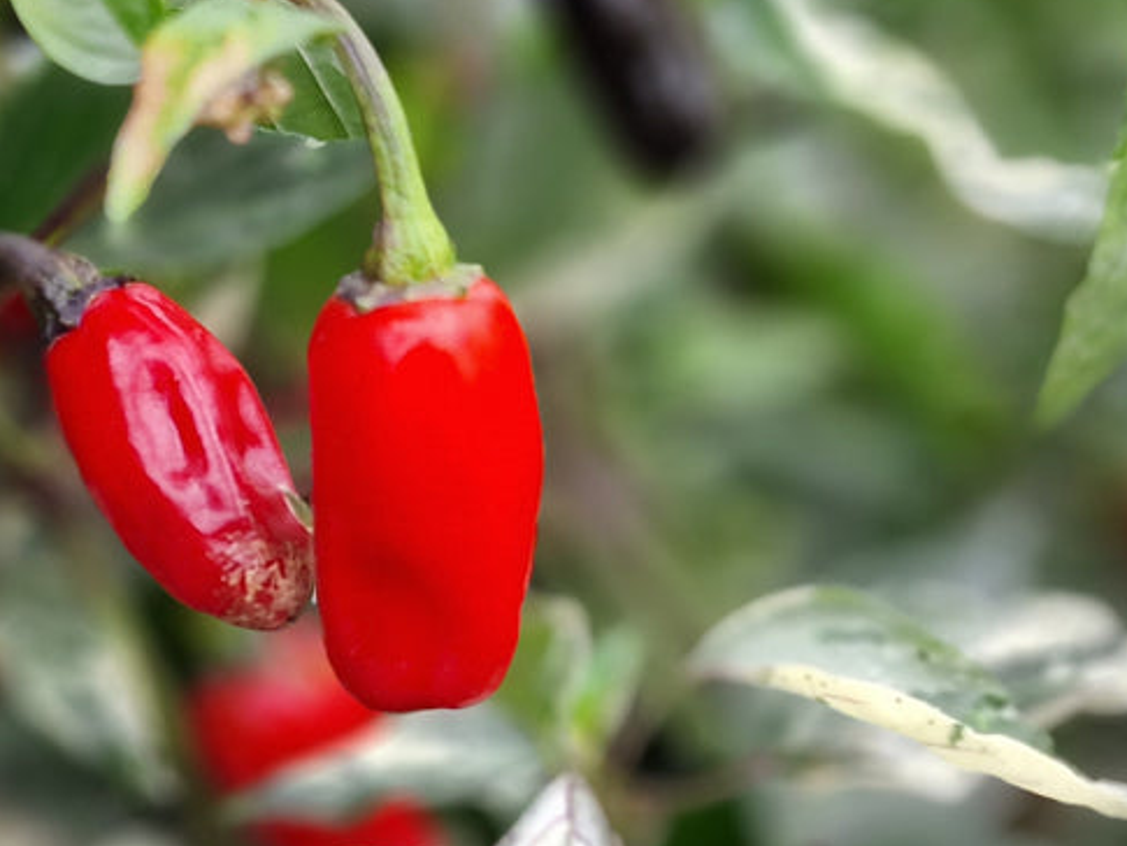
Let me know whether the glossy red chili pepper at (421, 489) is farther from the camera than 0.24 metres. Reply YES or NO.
NO
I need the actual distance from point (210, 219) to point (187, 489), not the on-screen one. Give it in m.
0.05 metres
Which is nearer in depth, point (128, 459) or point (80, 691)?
point (128, 459)
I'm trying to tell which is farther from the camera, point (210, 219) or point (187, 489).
point (210, 219)
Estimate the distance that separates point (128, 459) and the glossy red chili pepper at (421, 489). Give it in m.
0.02 metres
